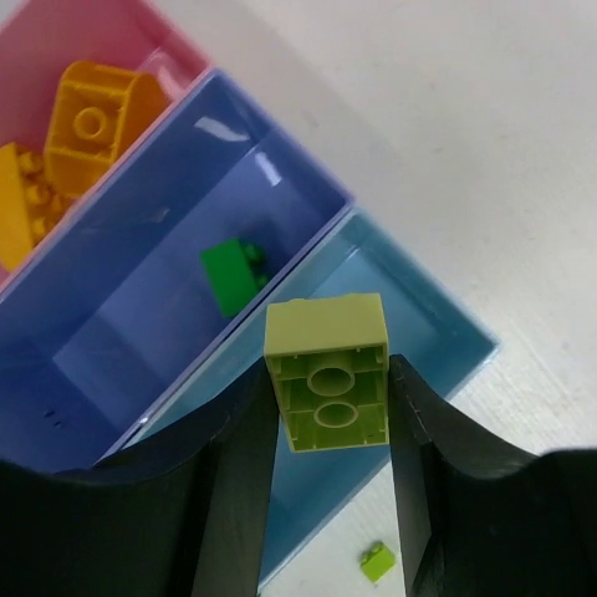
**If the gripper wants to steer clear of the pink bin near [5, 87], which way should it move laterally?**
right

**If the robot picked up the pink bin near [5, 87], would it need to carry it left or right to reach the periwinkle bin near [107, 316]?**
right

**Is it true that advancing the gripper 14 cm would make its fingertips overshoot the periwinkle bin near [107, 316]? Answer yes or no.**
yes

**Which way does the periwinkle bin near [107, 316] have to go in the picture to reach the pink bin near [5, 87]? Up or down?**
up

